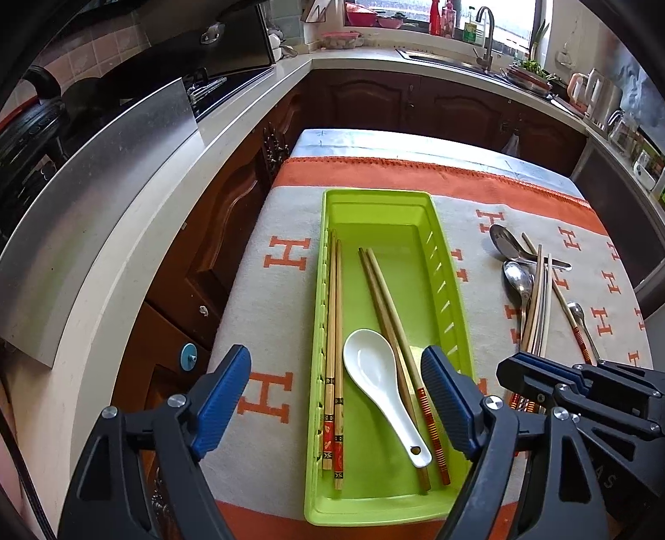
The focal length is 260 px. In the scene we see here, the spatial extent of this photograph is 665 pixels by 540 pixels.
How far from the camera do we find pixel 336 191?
0.891 feet

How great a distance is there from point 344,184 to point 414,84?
61.5 cm

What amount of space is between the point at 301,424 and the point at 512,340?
0.710ft

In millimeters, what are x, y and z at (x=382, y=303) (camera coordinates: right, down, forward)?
(45, 31, 232)

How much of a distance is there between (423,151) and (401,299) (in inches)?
12.39

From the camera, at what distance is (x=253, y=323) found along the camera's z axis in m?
0.23

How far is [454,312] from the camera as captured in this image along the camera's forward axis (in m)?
0.19

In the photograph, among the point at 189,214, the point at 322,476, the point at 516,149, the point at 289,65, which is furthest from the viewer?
the point at 516,149

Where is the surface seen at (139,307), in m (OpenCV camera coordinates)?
(-0.166, 0.030, 0.176)

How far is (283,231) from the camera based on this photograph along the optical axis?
0.30 meters

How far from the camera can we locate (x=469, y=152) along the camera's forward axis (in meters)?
0.42

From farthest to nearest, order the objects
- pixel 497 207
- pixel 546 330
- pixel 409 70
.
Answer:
1. pixel 409 70
2. pixel 497 207
3. pixel 546 330

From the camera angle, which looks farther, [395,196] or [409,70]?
[409,70]

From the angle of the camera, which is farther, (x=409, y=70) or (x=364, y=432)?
(x=409, y=70)

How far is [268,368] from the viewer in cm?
20.8

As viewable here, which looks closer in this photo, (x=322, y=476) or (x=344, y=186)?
(x=322, y=476)

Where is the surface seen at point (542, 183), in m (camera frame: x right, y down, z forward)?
(0.436, -0.186, 0.383)

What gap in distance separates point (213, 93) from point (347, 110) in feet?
1.57

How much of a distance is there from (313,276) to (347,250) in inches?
1.88

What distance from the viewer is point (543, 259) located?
24.3 cm

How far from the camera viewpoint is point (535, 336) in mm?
196

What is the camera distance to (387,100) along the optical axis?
0.71 m

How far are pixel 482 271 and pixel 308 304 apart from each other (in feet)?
0.64
